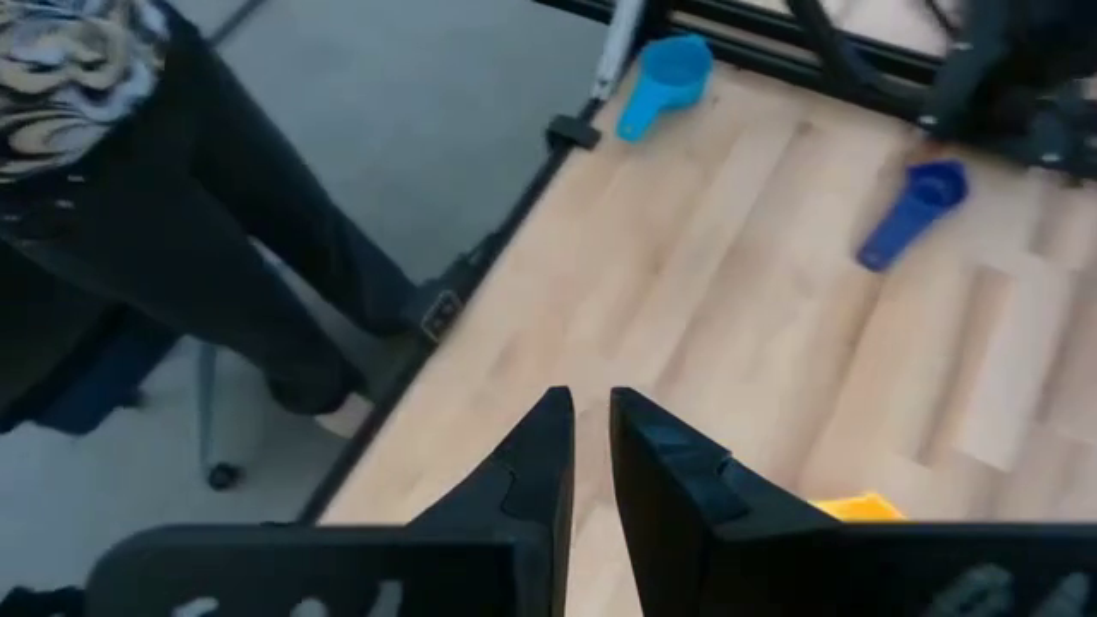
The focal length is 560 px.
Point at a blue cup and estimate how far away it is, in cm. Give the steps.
Pixel: (676, 59)
Endpoints: (639, 80), (698, 99)
Size in the image = √((698 − 639)² + (99 − 80)²) = 62 px
True size ≈ 6.7 cm
Distance = focal length × true size / size in the image = 560 × 6.7 / 62 = 60.5 cm
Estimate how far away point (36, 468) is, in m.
1.361
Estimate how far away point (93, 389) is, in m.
0.899
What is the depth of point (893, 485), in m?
0.442
